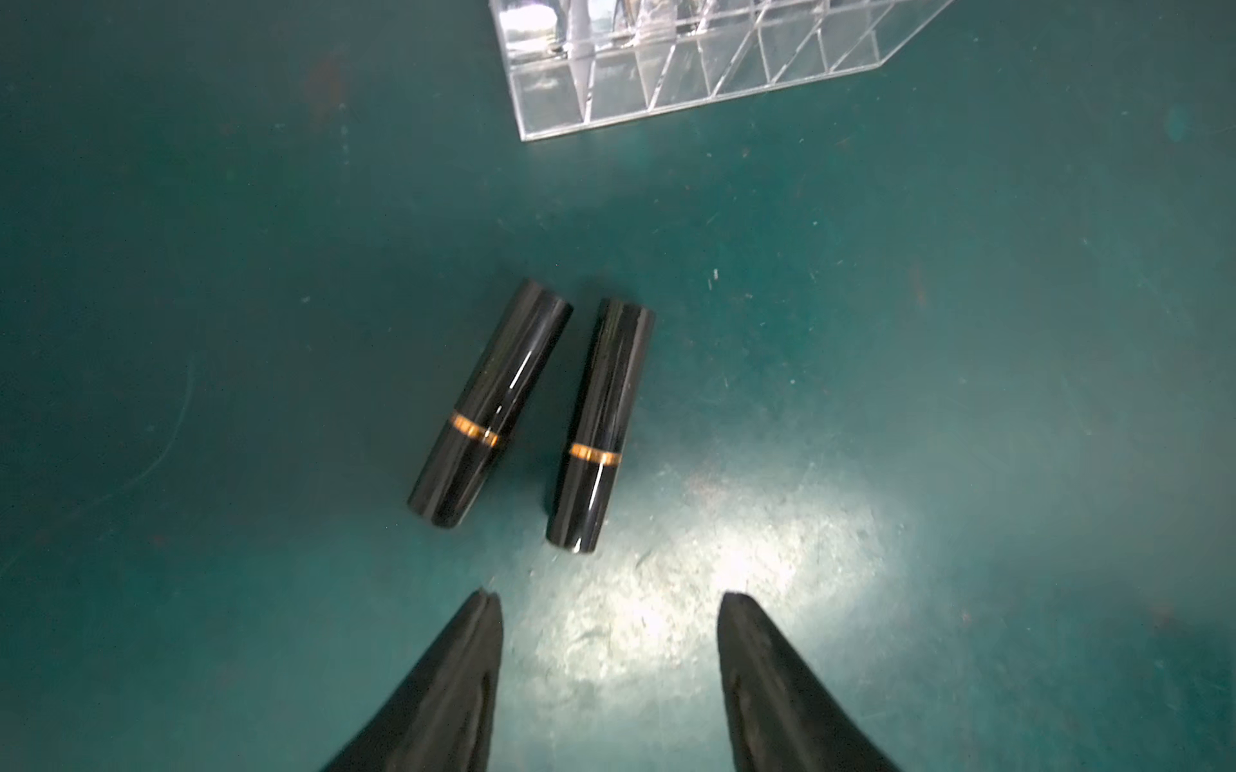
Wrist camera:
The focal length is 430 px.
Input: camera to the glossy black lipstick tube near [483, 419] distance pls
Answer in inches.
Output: Roughly 5.4 in.
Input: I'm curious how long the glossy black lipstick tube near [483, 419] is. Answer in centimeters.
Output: Roughly 7.9 cm.
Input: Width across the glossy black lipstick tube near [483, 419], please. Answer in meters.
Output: Roughly 0.019 m.
